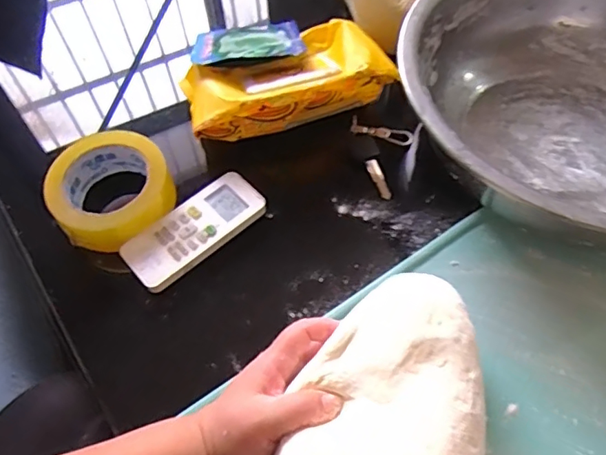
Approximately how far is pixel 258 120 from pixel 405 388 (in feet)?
0.974

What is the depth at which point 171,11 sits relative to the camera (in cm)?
237.9

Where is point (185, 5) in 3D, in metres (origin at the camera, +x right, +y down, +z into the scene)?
(-0.532, -1.003, 2.401)

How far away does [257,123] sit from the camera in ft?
1.700

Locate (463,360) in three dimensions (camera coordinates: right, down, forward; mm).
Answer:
(104, 86, 343)

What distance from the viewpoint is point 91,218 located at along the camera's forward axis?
468 millimetres

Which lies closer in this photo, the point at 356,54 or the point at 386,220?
the point at 386,220

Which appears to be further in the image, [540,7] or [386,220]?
[540,7]

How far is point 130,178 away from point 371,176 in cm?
25.4

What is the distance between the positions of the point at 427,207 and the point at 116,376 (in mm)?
315

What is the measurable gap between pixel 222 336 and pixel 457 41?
1.286 feet

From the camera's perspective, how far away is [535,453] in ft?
1.272

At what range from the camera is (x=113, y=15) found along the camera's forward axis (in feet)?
8.050

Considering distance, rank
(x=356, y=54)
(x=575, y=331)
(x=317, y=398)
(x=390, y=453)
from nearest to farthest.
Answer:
1. (x=390, y=453)
2. (x=317, y=398)
3. (x=575, y=331)
4. (x=356, y=54)

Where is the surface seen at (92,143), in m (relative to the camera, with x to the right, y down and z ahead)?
(-0.195, -0.078, 0.491)

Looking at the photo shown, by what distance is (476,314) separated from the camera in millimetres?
444

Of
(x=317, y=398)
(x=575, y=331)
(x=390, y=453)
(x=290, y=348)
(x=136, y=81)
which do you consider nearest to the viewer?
(x=390, y=453)

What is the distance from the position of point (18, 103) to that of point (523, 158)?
104.14 inches

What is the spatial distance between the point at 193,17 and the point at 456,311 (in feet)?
7.926

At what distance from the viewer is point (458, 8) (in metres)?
0.542

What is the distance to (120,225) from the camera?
1.558 ft

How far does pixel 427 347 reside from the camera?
13.40 inches
